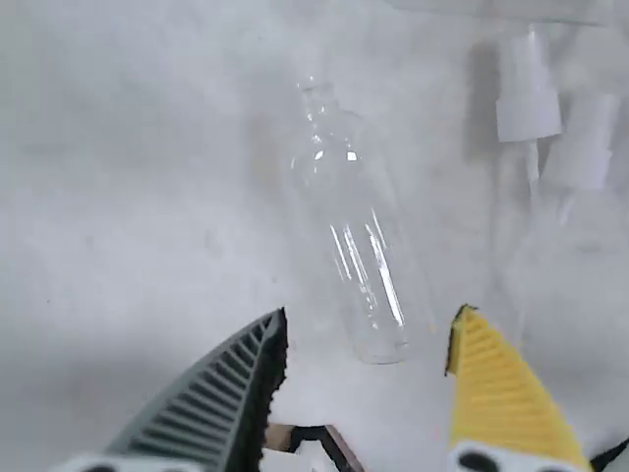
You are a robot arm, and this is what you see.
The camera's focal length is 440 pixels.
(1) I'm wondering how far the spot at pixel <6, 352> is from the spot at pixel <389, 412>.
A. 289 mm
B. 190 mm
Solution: B. 190 mm
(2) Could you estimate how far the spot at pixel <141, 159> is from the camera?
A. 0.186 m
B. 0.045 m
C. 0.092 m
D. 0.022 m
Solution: A. 0.186 m
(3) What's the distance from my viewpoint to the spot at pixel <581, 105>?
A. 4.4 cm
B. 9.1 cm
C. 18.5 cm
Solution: C. 18.5 cm
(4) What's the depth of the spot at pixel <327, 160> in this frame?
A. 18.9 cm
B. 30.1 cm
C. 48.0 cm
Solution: A. 18.9 cm
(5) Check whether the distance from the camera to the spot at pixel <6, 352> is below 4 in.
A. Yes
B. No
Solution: B. No
